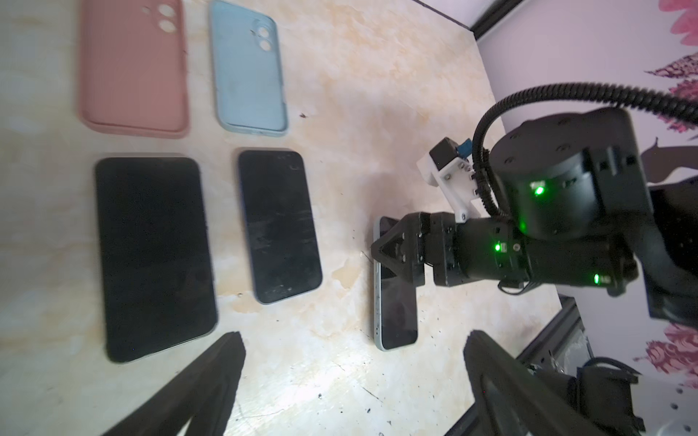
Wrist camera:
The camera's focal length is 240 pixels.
Input: Of the gripper's right or left sides in the wrist camera view, which one lacks the scratched bare phone at pixel (279, 227)?
(A) right
(B) left
Output: (A) right
Input: Which side of the large bare phone at pixel (151, 256) do I nudge, left or right, so it ends up farther from the middle of the image?
(A) right
(B) left
Output: (A) right
Input: If the large bare phone at pixel (151, 256) were shoved sideways into the scratched bare phone at pixel (279, 227), which side of the large bare phone at pixel (151, 256) would take the hit, right or left, as the camera sees it?
(A) right
(B) left
Output: (A) right
